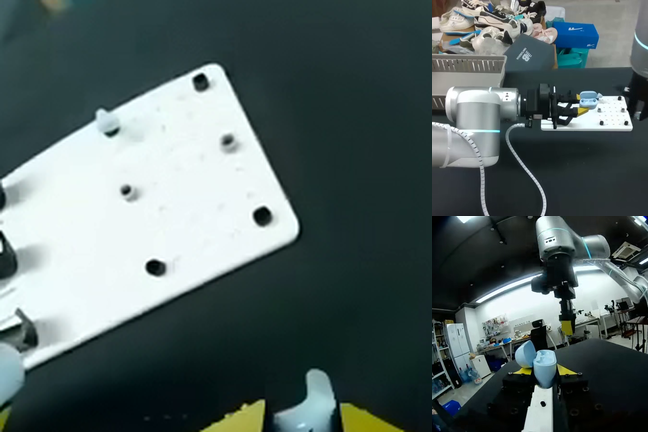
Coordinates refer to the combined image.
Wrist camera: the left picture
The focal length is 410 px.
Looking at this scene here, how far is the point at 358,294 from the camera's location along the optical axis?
252mm

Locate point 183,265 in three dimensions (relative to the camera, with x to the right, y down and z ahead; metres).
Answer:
(-0.023, 0.033, 0.274)

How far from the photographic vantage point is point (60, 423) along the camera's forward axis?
27.0 centimetres

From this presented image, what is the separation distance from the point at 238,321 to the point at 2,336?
0.18 m

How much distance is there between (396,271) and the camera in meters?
0.25

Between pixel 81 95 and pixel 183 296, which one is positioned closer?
pixel 183 296

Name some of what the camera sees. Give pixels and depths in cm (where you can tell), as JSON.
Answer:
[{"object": "small light blue earbud", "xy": [305, 405]}, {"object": "board", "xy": [140, 210], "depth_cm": 29.2}]

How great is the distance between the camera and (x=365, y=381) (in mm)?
236

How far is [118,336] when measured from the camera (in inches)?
10.96

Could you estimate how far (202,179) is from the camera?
0.29 m

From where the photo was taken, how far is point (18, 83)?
14.74 inches

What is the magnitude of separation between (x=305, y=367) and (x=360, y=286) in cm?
6.5

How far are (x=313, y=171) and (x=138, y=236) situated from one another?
13.2 centimetres

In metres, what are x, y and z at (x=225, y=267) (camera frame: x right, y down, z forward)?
(0.006, 0.034, 0.268)

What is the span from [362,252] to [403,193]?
5.4 cm

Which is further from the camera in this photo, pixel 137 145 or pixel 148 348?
pixel 137 145

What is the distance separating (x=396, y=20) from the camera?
0.31 metres

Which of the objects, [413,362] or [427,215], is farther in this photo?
[427,215]
